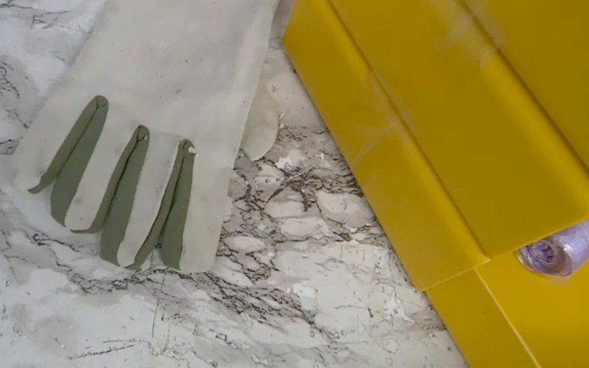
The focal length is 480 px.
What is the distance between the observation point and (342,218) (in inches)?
13.78

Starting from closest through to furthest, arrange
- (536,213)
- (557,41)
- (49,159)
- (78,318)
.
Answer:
(557,41) → (536,213) → (78,318) → (49,159)

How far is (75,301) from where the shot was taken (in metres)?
0.28

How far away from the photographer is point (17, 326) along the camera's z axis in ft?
0.87

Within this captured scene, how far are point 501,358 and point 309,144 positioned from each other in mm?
168

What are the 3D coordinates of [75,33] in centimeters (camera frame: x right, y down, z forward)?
(-17.2, -11.1, 34.7)

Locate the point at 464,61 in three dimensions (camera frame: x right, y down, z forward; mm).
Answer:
(74, -54, 241)

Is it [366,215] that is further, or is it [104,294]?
[366,215]

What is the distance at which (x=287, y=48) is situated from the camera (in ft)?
1.26

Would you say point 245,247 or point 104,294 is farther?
point 245,247

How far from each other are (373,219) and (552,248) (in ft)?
0.34

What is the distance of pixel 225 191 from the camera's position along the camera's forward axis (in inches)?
12.75

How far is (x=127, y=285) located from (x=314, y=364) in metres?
0.12

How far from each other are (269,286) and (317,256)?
0.04 m

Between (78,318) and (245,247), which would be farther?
(245,247)

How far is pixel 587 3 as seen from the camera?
189 millimetres

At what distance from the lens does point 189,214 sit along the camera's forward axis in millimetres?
311

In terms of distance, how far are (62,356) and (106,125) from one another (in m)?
0.14

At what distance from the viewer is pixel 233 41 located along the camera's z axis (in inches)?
14.74

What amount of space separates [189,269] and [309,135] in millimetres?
132

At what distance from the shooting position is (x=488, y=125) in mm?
241

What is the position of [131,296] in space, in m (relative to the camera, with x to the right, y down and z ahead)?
(-0.103, 0.066, 0.290)

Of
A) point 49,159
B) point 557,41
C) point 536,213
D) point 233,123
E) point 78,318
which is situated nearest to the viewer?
point 557,41
